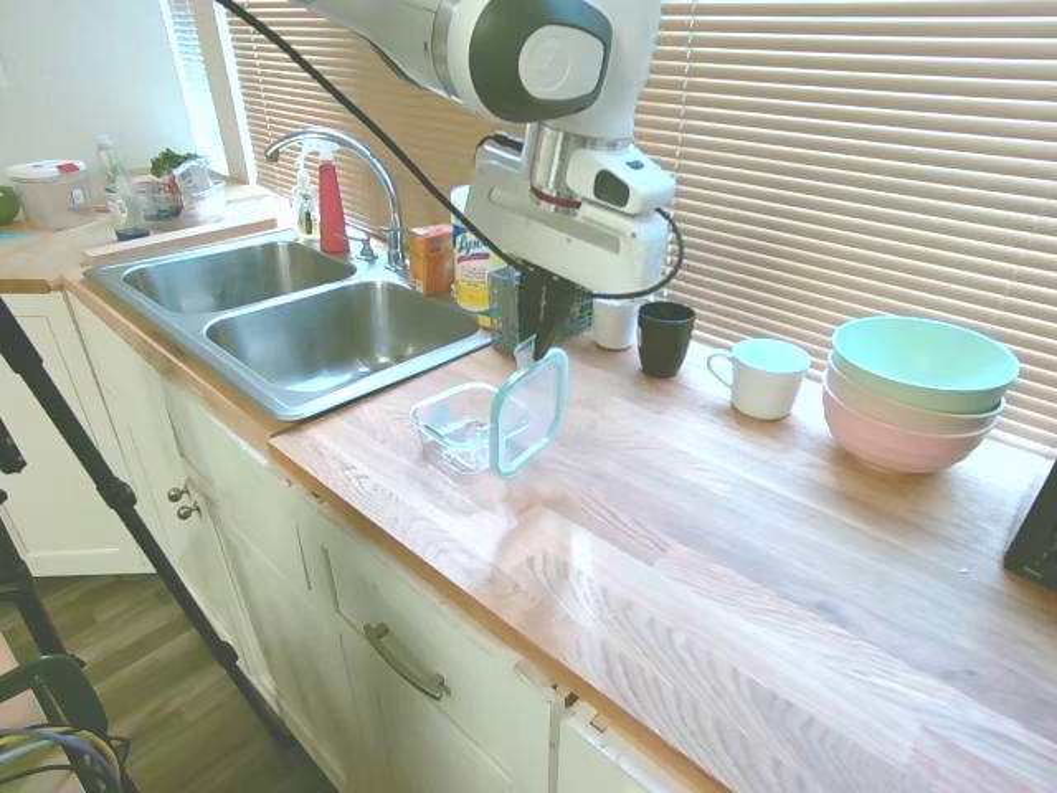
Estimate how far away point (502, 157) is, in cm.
57.6
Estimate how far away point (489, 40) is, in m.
0.398
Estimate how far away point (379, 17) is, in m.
0.463
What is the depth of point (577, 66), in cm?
42.8
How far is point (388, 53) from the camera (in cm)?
48.5
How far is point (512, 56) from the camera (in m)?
0.403
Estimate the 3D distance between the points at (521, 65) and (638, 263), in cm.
17.7
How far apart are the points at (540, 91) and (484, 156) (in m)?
0.166
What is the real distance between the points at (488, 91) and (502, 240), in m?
0.189
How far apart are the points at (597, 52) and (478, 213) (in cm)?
20.6
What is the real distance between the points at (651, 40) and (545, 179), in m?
0.124
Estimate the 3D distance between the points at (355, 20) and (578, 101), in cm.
16.9
